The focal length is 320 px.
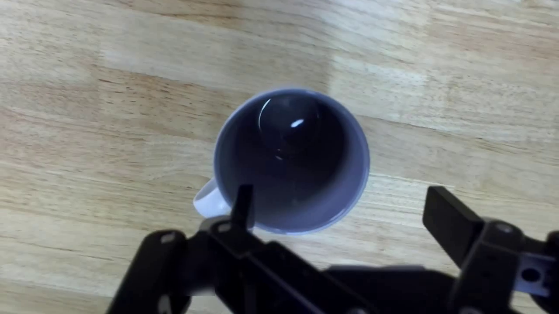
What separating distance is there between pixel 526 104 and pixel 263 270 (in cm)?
31.1

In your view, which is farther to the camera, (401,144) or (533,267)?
(401,144)

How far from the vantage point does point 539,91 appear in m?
0.284

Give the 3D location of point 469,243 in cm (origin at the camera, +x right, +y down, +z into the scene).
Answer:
(7.3, 3.3, 12.5)

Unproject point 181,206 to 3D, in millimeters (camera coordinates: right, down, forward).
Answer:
(-102, 48, 325)

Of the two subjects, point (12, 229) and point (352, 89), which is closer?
point (352, 89)

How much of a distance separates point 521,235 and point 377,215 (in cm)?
21.7

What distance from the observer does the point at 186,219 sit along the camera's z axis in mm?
330

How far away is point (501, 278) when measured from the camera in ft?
0.274

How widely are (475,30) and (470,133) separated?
9.0cm

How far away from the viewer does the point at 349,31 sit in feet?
0.884

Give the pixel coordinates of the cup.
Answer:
[301, 204]

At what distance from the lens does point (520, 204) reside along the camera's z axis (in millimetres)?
320

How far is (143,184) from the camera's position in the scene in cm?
31.7

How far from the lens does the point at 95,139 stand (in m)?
0.303

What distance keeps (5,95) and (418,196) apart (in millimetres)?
398

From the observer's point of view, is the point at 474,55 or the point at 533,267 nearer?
the point at 533,267

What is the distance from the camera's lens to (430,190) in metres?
0.153
